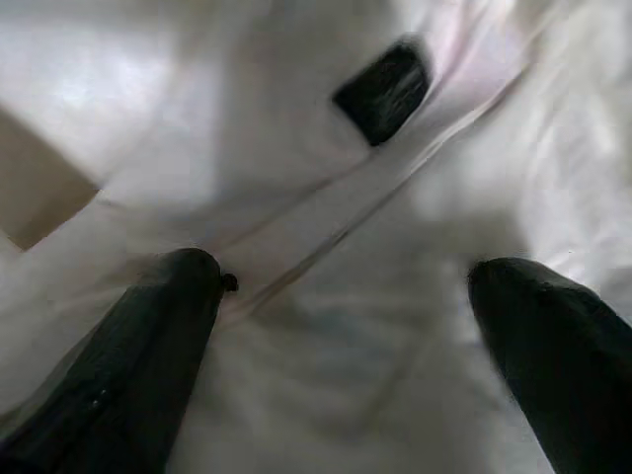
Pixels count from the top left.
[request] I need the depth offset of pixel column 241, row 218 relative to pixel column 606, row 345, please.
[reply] 3.9cm
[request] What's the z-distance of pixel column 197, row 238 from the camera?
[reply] 10.1cm
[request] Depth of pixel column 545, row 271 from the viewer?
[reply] 8.8cm
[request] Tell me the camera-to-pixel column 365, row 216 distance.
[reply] 10.1cm
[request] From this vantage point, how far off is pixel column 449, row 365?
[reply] 9.4cm
